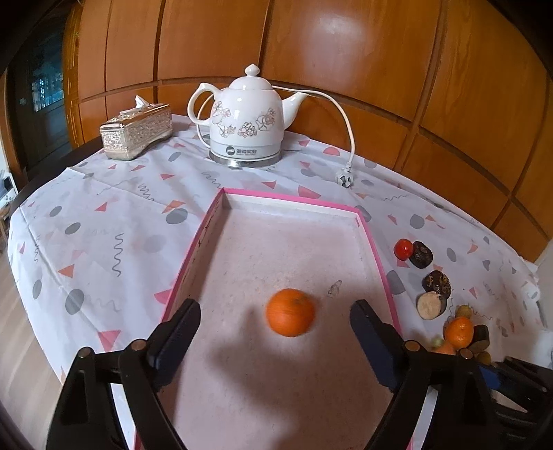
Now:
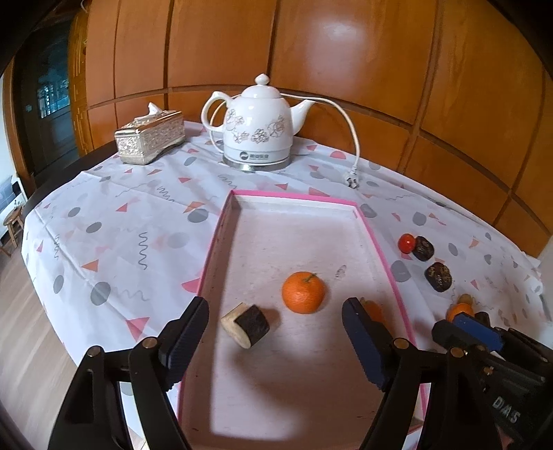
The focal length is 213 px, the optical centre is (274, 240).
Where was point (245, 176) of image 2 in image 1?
[231, 172]
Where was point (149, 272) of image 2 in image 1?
[122, 280]
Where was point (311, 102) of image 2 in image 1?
[304, 95]
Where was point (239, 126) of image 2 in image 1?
[225, 119]
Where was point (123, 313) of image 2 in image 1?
[95, 324]
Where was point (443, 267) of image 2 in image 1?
[442, 276]
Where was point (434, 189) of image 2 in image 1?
[433, 190]
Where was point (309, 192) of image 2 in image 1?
[298, 191]
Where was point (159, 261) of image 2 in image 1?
[133, 267]
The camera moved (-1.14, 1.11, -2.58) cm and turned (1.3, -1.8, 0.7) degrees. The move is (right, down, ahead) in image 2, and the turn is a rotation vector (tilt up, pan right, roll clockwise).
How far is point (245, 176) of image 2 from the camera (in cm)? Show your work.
Match in image 1: (231, 172)
Lens distortion: small
Corrected for the turn = (231, 172) rotated by (-1.3, 1.8, -0.7) degrees = (237, 178)
Parallax in x = 237 − 245 = -8 px, too small to triangulate
Depth by eye ≈ 38.3 cm
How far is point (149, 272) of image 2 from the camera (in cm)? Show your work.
Match in image 1: (122, 280)
Lens distortion: too large to triangulate
Depth by eye ≈ 20.6 cm
